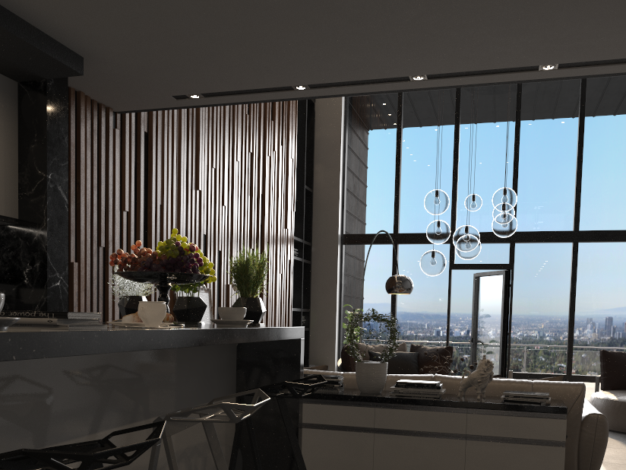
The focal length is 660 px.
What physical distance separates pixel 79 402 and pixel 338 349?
28.8 feet

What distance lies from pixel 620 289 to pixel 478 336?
7.03ft

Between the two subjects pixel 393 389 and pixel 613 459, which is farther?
pixel 613 459

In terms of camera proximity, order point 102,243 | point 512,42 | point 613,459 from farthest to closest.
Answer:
point 613,459
point 102,243
point 512,42

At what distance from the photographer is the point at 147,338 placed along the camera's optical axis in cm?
158

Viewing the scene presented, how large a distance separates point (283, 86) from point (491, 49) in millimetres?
1299

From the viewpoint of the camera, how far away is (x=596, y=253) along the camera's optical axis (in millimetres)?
9680

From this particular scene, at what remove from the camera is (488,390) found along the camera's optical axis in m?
4.37

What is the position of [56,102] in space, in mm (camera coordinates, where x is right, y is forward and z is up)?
(-1536, 4171, 778)

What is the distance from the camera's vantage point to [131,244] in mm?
5097

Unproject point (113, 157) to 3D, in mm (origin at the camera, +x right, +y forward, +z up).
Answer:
(-1443, 4973, 546)

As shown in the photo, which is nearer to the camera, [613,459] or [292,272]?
[613,459]

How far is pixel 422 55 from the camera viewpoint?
392cm

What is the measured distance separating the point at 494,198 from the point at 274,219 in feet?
9.53

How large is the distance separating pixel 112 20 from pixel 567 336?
26.5 feet

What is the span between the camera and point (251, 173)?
25.1 ft

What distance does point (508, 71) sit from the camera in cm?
416

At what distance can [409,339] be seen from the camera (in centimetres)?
1023

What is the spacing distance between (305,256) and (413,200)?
1866mm

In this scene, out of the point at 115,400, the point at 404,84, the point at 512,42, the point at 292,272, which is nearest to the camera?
the point at 115,400

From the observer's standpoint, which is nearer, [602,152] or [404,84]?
[404,84]

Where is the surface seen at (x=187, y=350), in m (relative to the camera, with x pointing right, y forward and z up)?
(-0.47, 2.43, -0.42)

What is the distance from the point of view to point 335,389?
4356 mm
